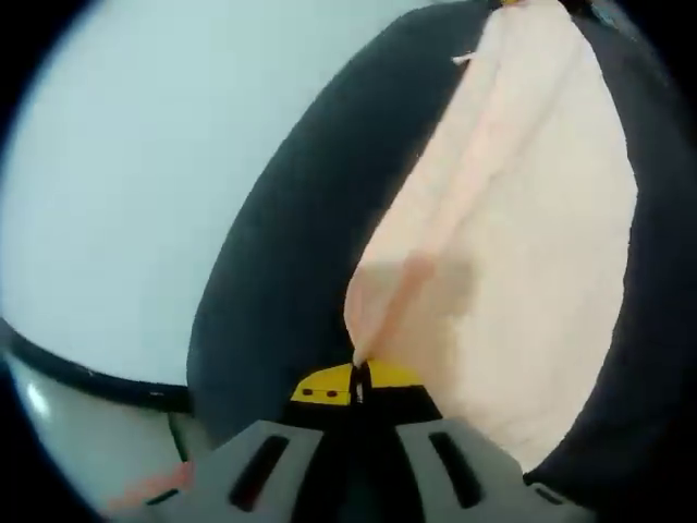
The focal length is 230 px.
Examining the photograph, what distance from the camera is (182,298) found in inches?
14.28

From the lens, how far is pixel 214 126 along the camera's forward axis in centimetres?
28.9

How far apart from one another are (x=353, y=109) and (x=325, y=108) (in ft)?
0.289

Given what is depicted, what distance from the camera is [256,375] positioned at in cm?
22.6

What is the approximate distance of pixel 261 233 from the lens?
0.302m

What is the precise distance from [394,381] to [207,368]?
14.92 inches

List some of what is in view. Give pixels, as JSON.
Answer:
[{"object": "peach towel", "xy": [523, 240]}, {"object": "dark curved band", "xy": [76, 371]}]

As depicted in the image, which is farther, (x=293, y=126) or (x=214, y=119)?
(x=293, y=126)

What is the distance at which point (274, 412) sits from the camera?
0.193 meters

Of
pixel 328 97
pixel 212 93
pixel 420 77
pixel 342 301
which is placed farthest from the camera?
pixel 328 97

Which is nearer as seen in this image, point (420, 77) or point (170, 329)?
point (420, 77)

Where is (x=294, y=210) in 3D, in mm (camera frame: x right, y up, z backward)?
(-71, 62, -268)

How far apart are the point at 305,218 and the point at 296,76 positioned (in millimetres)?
338

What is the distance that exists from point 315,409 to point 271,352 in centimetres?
17.1

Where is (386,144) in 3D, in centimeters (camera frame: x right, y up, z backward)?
(3.3, 12.0, -21.1)

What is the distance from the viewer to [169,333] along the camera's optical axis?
0.356m

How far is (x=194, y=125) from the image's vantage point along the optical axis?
0.865 feet

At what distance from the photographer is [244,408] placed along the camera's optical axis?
0.741 ft
